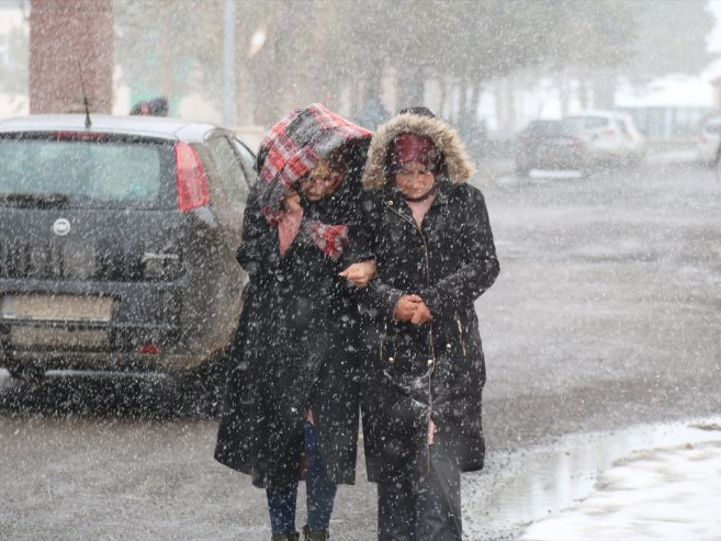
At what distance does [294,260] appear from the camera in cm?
980

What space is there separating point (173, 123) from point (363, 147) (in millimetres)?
7091

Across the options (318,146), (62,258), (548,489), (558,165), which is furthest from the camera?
(558,165)

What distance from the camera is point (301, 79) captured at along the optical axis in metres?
71.1

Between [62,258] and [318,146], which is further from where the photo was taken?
[62,258]

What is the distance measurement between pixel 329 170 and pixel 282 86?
203 feet

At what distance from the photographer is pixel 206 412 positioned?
16378 millimetres

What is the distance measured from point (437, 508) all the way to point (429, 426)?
28 centimetres

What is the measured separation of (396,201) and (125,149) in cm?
643

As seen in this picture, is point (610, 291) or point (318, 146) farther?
point (610, 291)

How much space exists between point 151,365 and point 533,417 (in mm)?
2220

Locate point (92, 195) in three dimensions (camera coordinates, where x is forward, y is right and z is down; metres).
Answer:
(15.41, -1.39, -0.39)

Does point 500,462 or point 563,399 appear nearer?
point 500,462

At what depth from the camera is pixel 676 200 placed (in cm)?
6127

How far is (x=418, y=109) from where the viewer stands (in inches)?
376

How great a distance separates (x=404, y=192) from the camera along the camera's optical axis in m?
9.54

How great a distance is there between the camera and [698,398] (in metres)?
17.2

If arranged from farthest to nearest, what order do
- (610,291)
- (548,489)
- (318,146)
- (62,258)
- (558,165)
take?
(558,165) > (610,291) > (62,258) > (548,489) > (318,146)

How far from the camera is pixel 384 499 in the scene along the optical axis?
9.79 metres

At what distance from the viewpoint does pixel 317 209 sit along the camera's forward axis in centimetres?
980

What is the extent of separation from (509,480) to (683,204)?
1818 inches

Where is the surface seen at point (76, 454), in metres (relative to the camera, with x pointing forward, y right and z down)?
(14.07, -1.35, 0.87)

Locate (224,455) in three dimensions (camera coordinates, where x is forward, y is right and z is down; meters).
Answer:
(9.85, -0.45, 0.62)
